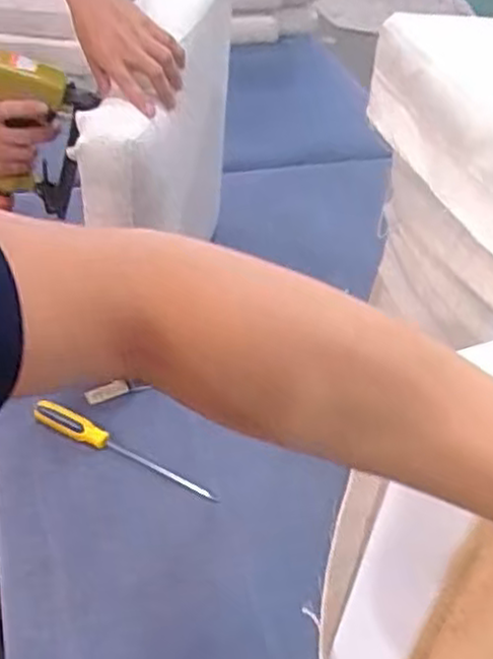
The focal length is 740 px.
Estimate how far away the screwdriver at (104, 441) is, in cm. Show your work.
Edges: (33, 406), (214, 497)
Physical size parallel to the image plane ≈ 27.4 cm
Apparent size = √((214 − 33)² + (497 − 406)²) = 203 px
Depth = focal length × physical size / apparent size = 740 × 27.4 / 203 = 99.9 cm
